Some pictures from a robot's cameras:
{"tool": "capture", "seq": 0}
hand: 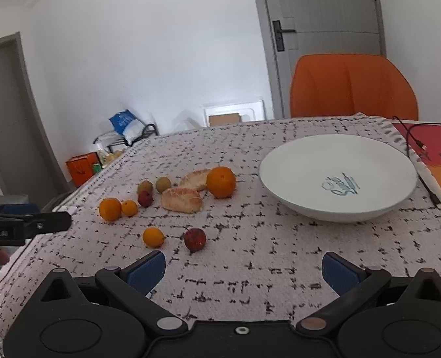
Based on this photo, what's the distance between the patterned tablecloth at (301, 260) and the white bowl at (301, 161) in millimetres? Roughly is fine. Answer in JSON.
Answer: {"value_mm": 172}
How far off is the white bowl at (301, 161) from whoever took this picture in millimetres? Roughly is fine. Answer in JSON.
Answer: {"value_mm": 342}
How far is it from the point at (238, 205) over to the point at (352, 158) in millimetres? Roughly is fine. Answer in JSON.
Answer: {"value_mm": 184}
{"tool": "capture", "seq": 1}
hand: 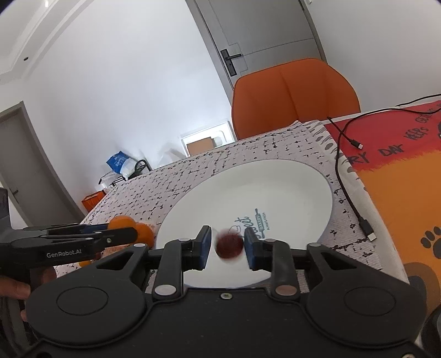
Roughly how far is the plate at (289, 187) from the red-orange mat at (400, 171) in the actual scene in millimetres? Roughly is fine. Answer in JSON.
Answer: {"value_mm": 170}
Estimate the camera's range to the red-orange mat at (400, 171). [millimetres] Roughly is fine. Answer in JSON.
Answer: {"value_mm": 211}
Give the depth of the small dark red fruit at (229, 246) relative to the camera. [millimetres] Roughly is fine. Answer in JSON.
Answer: {"value_mm": 123}
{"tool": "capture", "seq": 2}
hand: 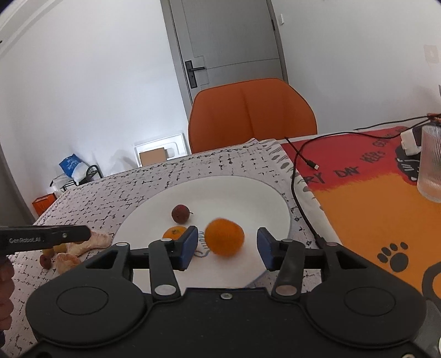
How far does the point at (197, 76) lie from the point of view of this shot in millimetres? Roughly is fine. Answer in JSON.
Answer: {"value_mm": 1450}
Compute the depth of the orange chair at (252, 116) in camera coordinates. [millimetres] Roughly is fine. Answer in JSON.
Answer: {"value_mm": 747}
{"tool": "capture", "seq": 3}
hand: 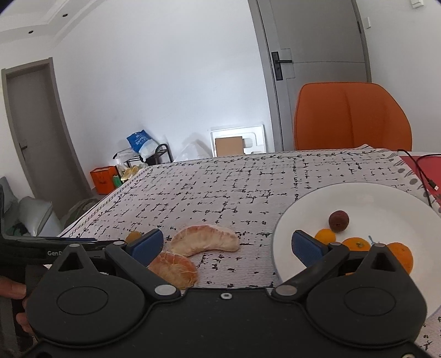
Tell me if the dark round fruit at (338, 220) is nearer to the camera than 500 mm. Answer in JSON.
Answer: {"value": true}
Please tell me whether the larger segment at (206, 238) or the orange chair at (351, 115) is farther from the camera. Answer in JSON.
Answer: {"value": "orange chair"}
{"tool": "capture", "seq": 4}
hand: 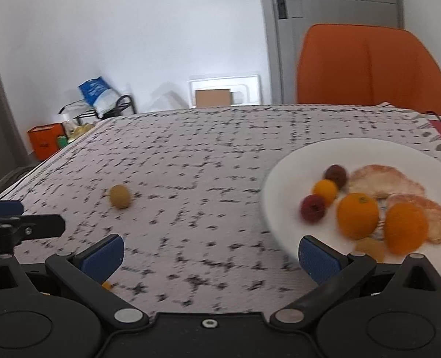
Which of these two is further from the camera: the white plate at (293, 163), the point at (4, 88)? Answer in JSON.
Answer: {"value": "point at (4, 88)"}
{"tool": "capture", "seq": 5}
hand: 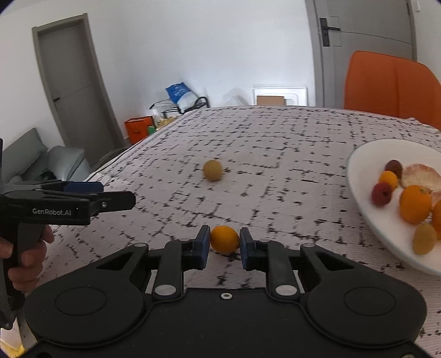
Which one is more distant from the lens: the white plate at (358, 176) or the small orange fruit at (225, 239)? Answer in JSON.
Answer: {"value": "white plate"}
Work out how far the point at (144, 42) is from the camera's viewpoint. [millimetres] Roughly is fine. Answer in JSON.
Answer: {"value_mm": 1691}
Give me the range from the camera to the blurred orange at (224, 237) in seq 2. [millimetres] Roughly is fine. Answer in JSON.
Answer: {"value_mm": 174}
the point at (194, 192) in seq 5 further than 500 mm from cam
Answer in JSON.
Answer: {"value": false}
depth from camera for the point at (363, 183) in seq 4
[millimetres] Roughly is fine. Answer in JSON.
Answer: {"value_mm": 239}
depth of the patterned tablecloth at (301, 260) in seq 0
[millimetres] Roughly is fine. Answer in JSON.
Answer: {"value_mm": 210}
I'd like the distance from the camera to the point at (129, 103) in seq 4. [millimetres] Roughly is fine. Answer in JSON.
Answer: {"value_mm": 1844}
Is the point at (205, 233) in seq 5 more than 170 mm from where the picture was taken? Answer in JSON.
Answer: {"value": false}
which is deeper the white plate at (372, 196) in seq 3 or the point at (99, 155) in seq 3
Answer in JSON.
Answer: {"value": "point at (99, 155) in seq 3"}
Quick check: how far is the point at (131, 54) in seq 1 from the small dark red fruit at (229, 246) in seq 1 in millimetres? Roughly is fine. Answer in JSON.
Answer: {"value_mm": 1957}
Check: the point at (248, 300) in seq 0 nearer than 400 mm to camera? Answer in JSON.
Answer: {"value": true}
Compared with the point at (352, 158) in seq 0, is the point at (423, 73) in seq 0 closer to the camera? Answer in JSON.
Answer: {"value": false}
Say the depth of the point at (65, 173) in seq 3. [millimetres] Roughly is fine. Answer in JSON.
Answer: {"value_mm": 2001}
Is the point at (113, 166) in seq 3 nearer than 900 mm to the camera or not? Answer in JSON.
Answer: {"value": false}
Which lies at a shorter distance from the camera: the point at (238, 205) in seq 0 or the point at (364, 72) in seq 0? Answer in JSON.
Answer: {"value": "point at (238, 205) in seq 0"}
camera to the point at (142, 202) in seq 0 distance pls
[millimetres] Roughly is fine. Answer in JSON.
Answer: {"value_mm": 353}
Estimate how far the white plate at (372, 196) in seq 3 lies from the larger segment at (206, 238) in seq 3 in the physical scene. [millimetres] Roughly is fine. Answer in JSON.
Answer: {"value_mm": 217}
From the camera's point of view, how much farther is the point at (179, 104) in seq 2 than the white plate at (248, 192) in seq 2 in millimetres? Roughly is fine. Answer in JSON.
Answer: {"value_mm": 1296}
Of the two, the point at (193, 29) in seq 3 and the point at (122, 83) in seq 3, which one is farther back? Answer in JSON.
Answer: {"value": "point at (122, 83) in seq 3"}
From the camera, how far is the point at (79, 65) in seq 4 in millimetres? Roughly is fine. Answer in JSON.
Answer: {"value_mm": 1818}
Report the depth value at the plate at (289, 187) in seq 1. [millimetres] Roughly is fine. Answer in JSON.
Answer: {"value_mm": 248}
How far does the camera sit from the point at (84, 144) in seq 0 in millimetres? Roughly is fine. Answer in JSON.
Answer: {"value_mm": 2333}
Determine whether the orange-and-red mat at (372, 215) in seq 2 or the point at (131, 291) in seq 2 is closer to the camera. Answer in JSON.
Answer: {"value": "point at (131, 291) in seq 2"}
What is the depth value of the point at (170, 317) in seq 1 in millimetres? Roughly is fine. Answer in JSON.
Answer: {"value_mm": 45}
